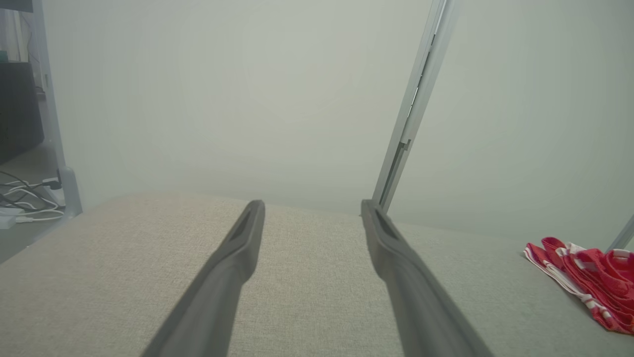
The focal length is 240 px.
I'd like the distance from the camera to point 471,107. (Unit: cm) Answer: About 71.1 cm
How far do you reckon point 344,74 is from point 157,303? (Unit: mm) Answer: About 644 mm
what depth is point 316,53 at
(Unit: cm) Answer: About 63.7 cm
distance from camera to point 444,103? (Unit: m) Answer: About 0.706 m
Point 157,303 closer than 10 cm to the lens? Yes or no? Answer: No
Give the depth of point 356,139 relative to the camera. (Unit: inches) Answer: About 28.4 in
